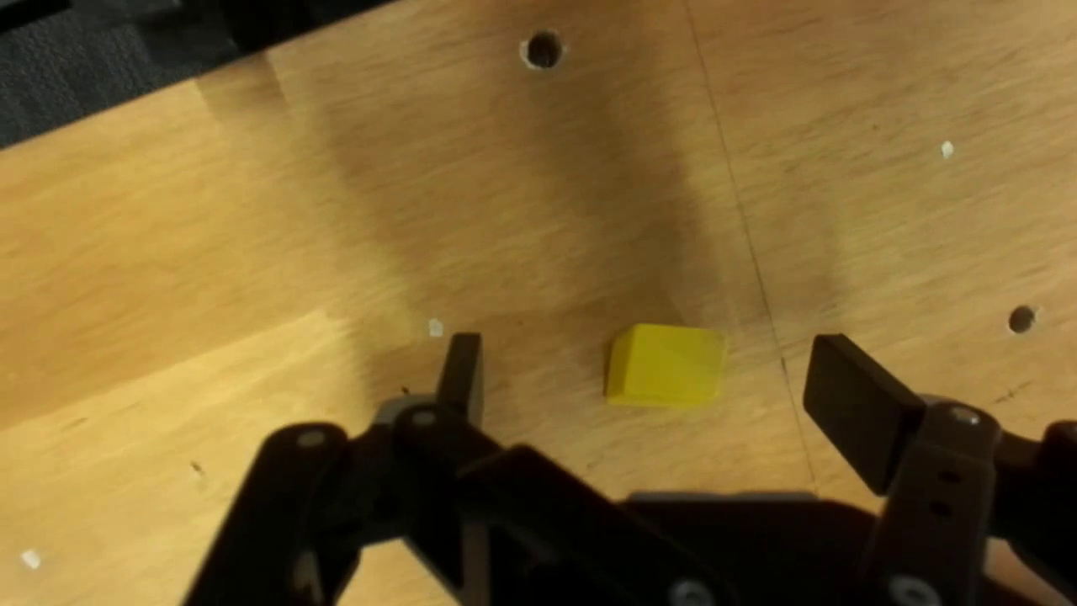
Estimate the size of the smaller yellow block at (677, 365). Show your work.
Physical size: about 3.2 cm
Edge pixels: (609, 363), (724, 368)
Size in the image = sqrt((724 - 609)^2 + (368 - 363)^2) = 115 px
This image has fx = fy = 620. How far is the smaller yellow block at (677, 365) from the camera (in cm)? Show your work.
Depth = focal length * physical size / size in the image = 620 * 3.2 / 115 = 17.3 cm
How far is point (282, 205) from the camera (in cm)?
16.8
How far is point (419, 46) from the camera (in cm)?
16.2
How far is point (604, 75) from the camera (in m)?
0.169
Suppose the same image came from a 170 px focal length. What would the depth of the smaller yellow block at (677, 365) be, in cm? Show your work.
Depth = focal length * physical size / size in the image = 170 * 3.2 / 115 = 4.7 cm
